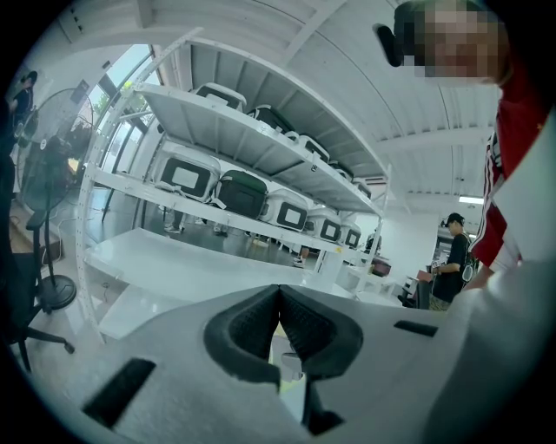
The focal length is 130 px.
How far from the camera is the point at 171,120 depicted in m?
0.543

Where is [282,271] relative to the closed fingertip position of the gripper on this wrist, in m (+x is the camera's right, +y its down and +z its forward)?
(0.042, 0.439, 1.072)

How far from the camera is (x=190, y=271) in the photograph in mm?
621

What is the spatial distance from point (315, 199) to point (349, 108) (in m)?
1.578

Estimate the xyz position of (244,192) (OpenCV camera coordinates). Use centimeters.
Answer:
(-18.8, -15.9, 72.3)

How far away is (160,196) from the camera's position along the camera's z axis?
0.381m

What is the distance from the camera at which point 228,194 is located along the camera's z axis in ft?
2.211

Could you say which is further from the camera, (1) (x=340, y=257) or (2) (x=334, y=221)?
(1) (x=340, y=257)

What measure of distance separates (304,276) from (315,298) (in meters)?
1.303

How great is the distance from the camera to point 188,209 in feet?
1.421

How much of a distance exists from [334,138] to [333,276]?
157.1 cm

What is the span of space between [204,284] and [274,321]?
0.648m

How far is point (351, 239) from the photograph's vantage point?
112.5cm

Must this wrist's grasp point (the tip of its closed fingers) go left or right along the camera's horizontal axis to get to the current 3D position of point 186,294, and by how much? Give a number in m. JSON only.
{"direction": "left", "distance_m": 0.401}

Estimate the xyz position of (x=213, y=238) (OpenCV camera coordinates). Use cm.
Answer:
(-154.4, 44.0, 294.4)

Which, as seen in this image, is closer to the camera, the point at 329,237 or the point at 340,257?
the point at 329,237

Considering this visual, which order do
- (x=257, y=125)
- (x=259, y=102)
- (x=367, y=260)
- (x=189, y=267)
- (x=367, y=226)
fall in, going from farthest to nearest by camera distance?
(x=367, y=226) > (x=367, y=260) > (x=259, y=102) > (x=189, y=267) > (x=257, y=125)

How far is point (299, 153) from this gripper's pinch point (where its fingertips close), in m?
0.633

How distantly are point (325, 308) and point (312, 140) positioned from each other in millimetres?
967

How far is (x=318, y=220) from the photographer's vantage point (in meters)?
0.971

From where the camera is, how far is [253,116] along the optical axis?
58.8 cm

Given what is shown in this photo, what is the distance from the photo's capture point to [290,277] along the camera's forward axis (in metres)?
1.083

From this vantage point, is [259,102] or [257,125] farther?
[259,102]

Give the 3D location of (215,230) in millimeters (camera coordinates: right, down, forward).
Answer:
(-1701, 289, 3408)

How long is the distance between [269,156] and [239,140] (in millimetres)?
217

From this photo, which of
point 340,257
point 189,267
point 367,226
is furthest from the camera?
point 367,226

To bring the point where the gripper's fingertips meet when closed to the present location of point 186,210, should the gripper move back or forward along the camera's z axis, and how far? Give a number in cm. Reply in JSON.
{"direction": "forward", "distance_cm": 32.1}
